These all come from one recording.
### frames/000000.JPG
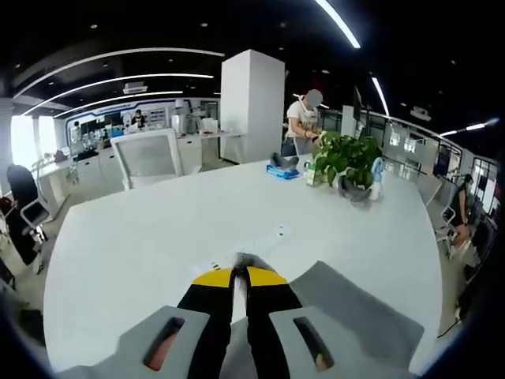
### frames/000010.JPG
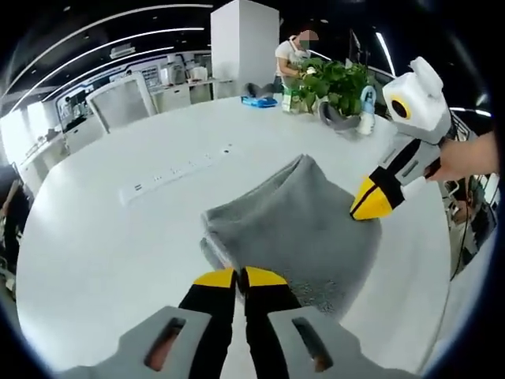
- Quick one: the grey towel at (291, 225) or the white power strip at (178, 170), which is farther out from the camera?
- The white power strip
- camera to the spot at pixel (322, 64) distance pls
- 48.6 centimetres
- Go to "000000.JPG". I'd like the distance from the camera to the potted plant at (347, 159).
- 63.6 centimetres
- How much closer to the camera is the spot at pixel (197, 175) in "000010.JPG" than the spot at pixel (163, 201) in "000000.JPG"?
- 28.8 centimetres
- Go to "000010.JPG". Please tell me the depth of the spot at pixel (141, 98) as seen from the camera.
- 68.7 centimetres
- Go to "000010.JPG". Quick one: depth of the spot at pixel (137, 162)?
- 33.3 centimetres
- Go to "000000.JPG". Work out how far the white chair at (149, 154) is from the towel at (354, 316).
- 111.7 centimetres
